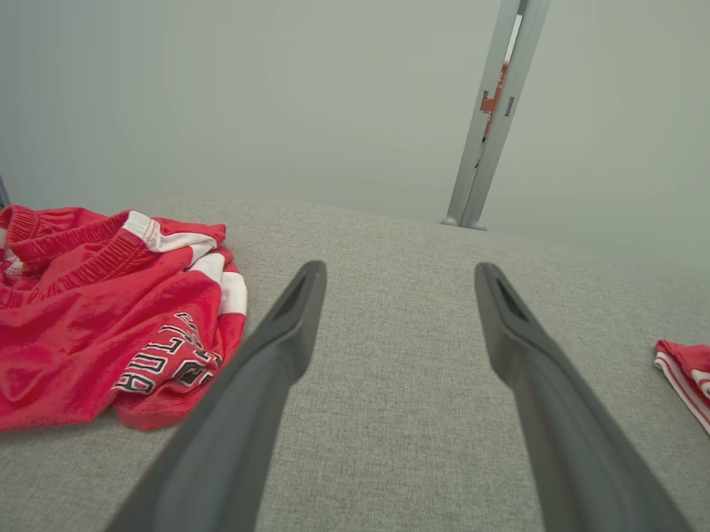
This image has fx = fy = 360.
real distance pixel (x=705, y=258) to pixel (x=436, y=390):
93 cm.
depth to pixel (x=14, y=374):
19 cm.
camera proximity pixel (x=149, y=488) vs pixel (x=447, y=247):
Pixel (x=149, y=488).
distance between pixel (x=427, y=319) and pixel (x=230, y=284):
15 cm.
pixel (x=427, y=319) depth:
28 cm.
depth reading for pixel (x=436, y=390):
23 cm.
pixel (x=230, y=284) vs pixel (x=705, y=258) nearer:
Pixel (x=230, y=284).
